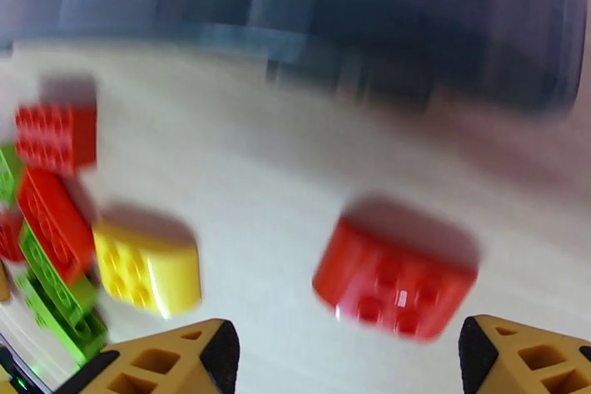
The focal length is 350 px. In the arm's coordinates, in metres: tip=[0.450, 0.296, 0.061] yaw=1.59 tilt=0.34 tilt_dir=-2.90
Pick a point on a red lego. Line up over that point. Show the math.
Red lego: at (378, 283)
Going straight down, the gripper lands at: (356, 286)
Gap right in the image ≈ 0.008 m
Gap up in the image ≈ 0.002 m
Image right, in the arm's axes = (cos(yaw), sin(yaw)) = (cos(1.59), sin(1.59)) = (-0.019, 1.000)
Image up, in the arm's axes = (-sin(yaw), cos(yaw)) = (-1.000, -0.019)
Move = gap right * image right + gap up * image up = 0.008 * (-0.019, 1.000) + 0.002 * (-1.000, -0.019) = (-0.002, 0.008) m
Target = tip + move = (0.450, 0.296) + (-0.002, 0.008) = (0.448, 0.304) m
Length of the move = sqrt((-0.002)^2 + 0.008^2) = 0.008 m
Lined up before moving (within 0.02 m)? 0.008 < 0.02, so yes
